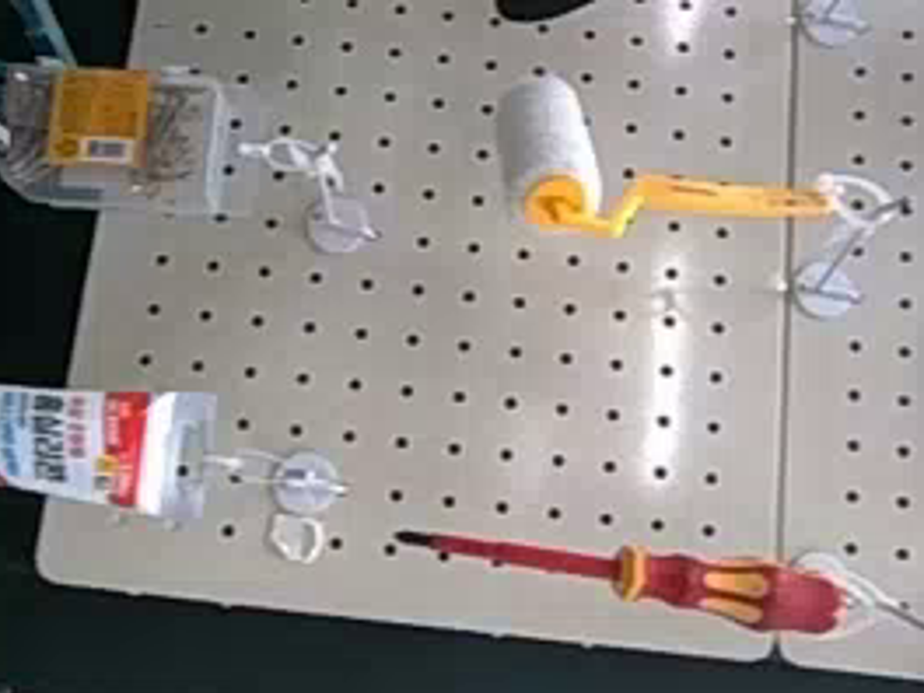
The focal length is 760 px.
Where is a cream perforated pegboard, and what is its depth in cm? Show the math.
Location: (523, 376)
Endpoints: (87, 289), (783, 332)
Apparent span = sqrt((783 - 87)**2 + (332 - 289)**2) = 697 px
Physical span ~ 39.9 cm
Depth = focal length * physical span / apparent span = 760 * 39.9 / 697 = 43.5 cm
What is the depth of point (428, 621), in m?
0.406
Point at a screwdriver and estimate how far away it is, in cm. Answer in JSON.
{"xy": [775, 600], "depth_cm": 32.6}
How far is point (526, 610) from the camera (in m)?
0.409
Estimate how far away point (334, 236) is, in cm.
43.4
